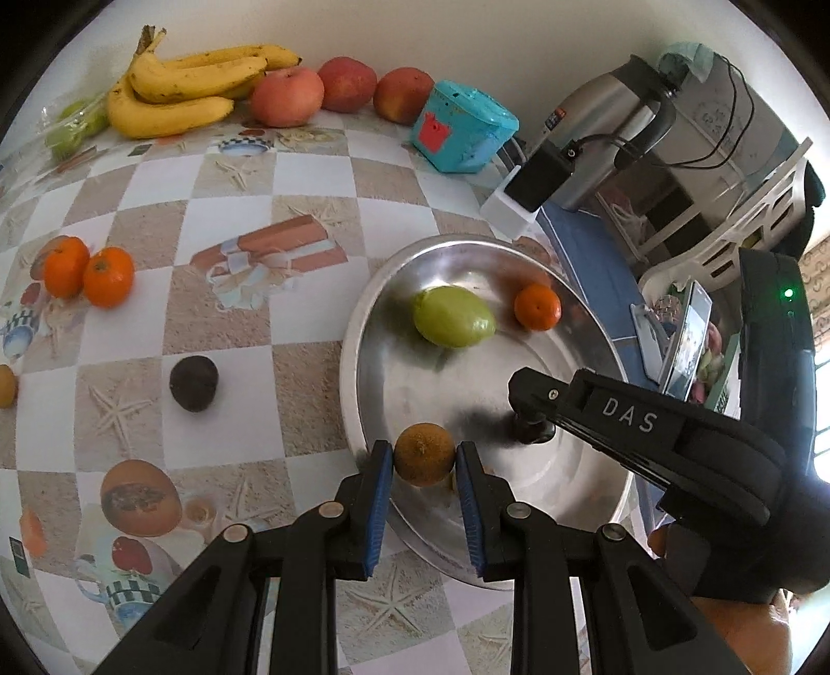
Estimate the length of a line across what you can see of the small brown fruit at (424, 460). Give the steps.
Actual size ≈ 2.6 cm
Edge pixels: (424, 422), (424, 487)
Size in pixels = 487 - 422 = 65 px
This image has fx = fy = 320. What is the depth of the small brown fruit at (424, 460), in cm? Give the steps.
Distance = focal length · actual size / size in pixels = 320 · 2.6 / 65 = 12.8 cm
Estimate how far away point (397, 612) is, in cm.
13.5
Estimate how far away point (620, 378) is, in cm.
23.6
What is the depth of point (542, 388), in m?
0.154
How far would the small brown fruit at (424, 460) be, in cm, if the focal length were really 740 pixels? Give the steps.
Distance = focal length · actual size / size in pixels = 740 · 2.6 / 65 = 29.6 cm
